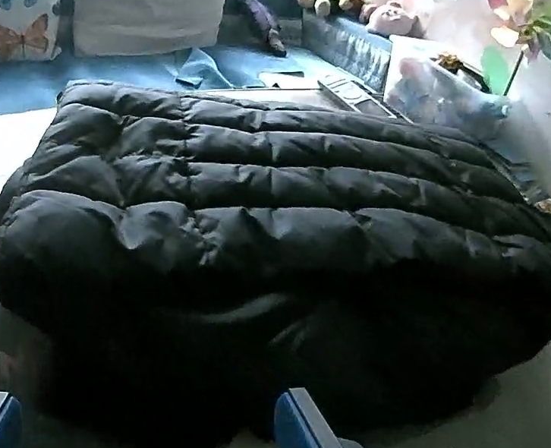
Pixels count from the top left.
Range to the spot at pixel (231, 260)? Use a full sentence.
Answer: The range from the camera to the spot at pixel (231, 260) is 212 mm.
Which one is farther, camera-wise: the spot at pixel (221, 29) or the spot at pixel (379, 408)? Use a full sentence.
Answer: Ranking the spot at pixel (221, 29) and the spot at pixel (379, 408) by depth, the farther comes out as the spot at pixel (221, 29).
What's the camera depth reading for the spot at pixel (477, 180)? Use a full sentence.
Answer: Seen from the camera, the spot at pixel (477, 180) lies at a depth of 320 mm.
Give the 3D distance separating the spot at pixel (221, 29) and the spot at pixel (231, 260). Use a full sentence.
Answer: In the real scene, the spot at pixel (221, 29) and the spot at pixel (231, 260) are separated by 1711 mm, point to point.
How far are the spot at pixel (477, 180) and the spot at pixel (282, 4) from each other? Use a full sentence.
Answer: The distance separating the spot at pixel (477, 180) and the spot at pixel (282, 4) is roughly 1772 mm.
